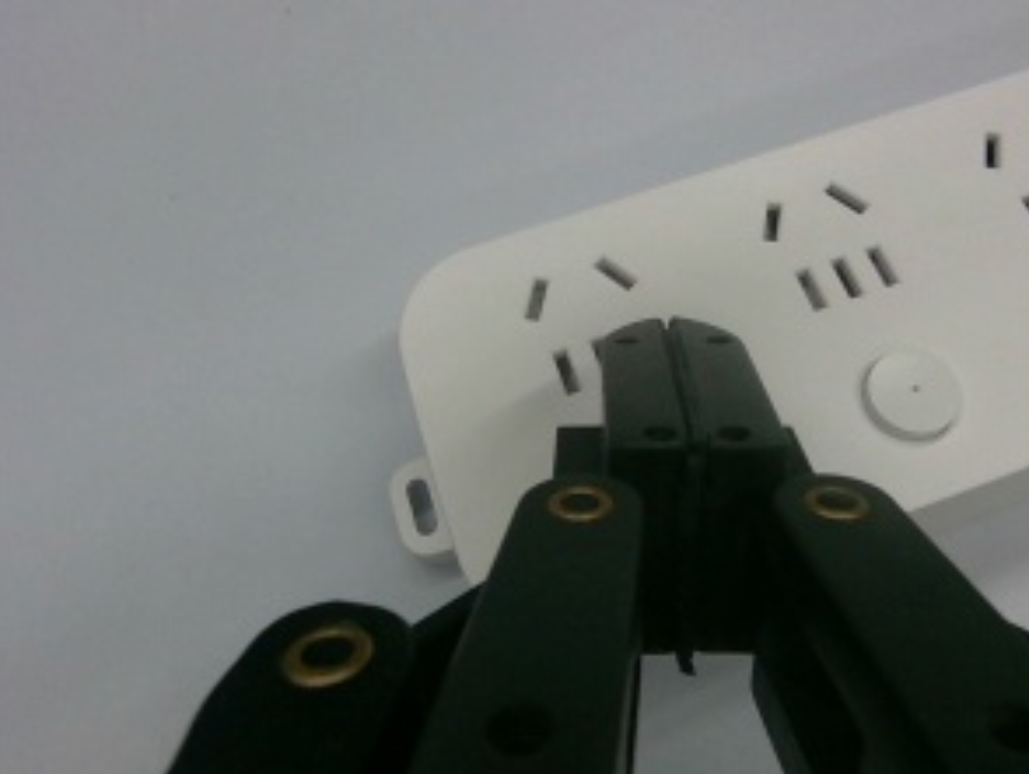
Question: After flipping this image so top swaps with bottom, is the power strip on the right or left?
Answer: Right

Question: If the image were rotated by two quarter turns, would the round button at (x=908, y=394) sit on the right or left?
Answer: Left

Question: In a 1x2 grid whose cells are indexed by increasing x, which cell contains the power strip, column 1 or column 0?
Answer: Column 1

Question: In a y-up frame laid over the photo, is the y component of the offset vector from the power strip toward the round button at (x=908, y=394) positive or negative?
Answer: Negative

